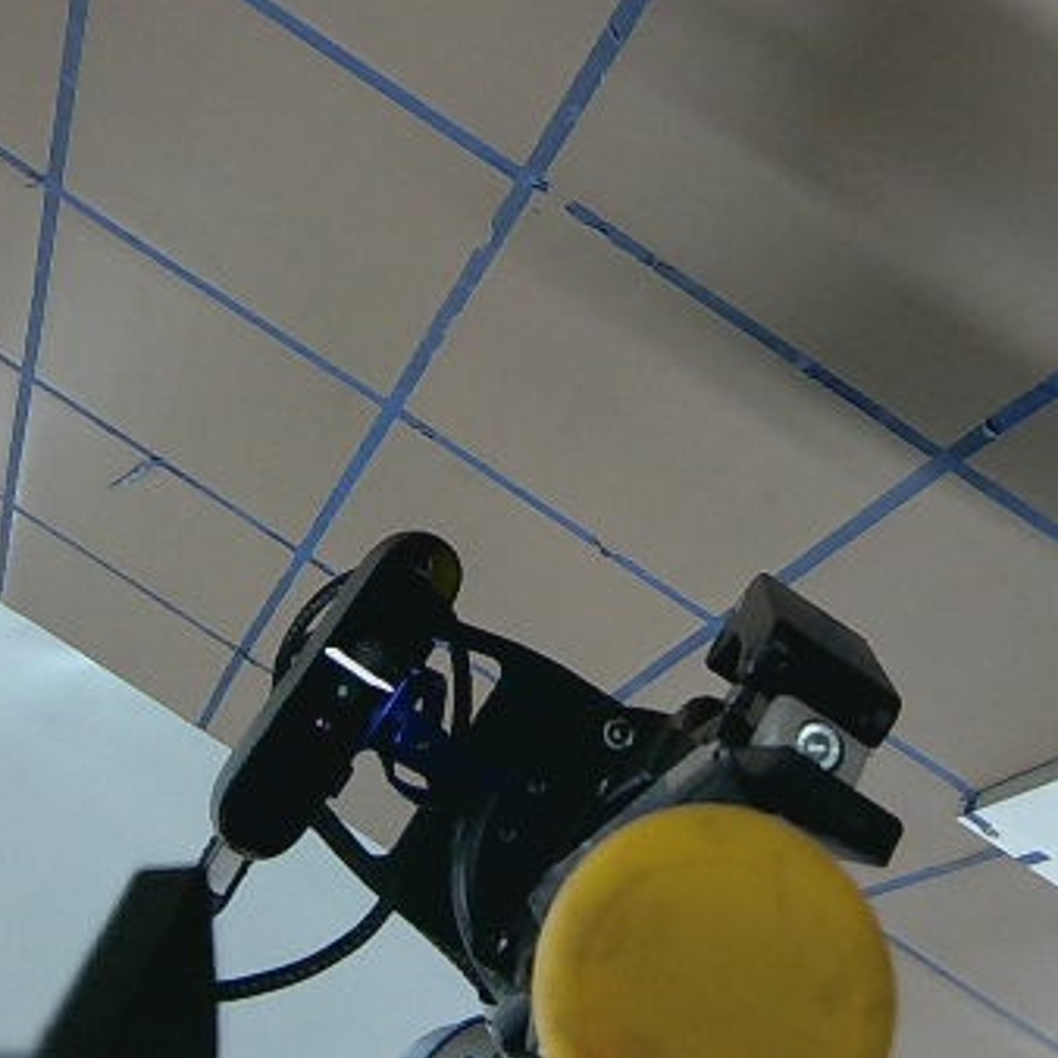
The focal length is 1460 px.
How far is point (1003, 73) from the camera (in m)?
0.527
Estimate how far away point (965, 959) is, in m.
1.058
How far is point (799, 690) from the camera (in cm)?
28.6
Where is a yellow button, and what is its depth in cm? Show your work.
Pixel: (708, 975)
Edges: (536, 960), (887, 960)
Span in pixels = 887 - 536 = 351 px
Physical span ~ 3.9 cm
Distance = focal length * physical span / span in pixels = 1460 * 3.9 / 351 = 16.2 cm
